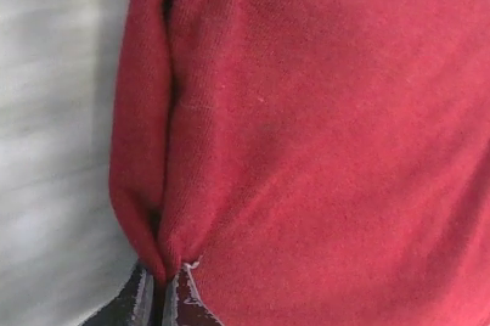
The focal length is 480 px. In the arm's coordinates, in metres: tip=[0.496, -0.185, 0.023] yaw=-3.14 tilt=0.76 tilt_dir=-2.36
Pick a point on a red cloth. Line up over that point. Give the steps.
Red cloth: at (344, 131)
Spot straight below the gripper: (160, 267)
Offset right in the picture ≈ 0.072 m
Offset up in the picture ≈ 0.037 m
Picture right, in the arm's axes = (cos(yaw), sin(yaw)) = (cos(-3.14), sin(-3.14)) = (-1.000, -0.002)
Picture up, in the arm's axes = (-sin(yaw), cos(yaw)) = (0.002, -1.000)
Move = offset right × picture right + offset up × picture up = 0.072 × (-1.000, -0.002) + 0.037 × (0.002, -1.000) = (-0.072, -0.037) m
Goal = tip + move = (0.496, -0.185) + (-0.072, -0.037) = (0.424, -0.222) m
Length of the move = √((-0.072)² + (-0.037)²) = 0.081 m
Already lined up (within 0.02 m)? 0.081 ≥ 0.02, so no
